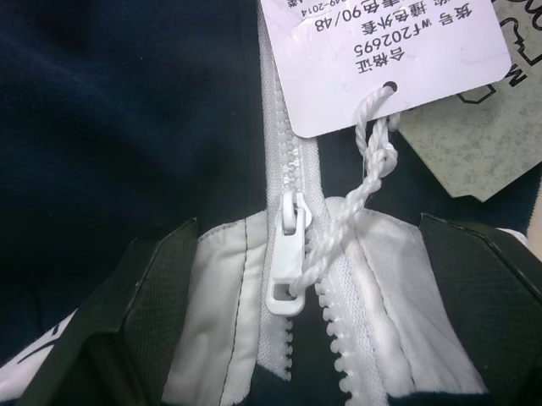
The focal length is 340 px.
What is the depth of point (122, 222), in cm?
9.2
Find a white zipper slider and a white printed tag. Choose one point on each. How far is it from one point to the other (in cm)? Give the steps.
White zipper slider: at (294, 216), depth ≈ 9.1 cm
White printed tag: at (337, 48), depth ≈ 9.5 cm
Gap in the image plane ≈ 5.0 cm
Depth gap = 9.5 - 9.1 = 0.4 cm
Total distance = sqrt(gap in the image plane^2 + depth gap^2) = sqrt(5.0^2 + 0.4^2) = 5.0 cm
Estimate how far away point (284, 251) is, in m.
0.088
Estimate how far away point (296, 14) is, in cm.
9.6
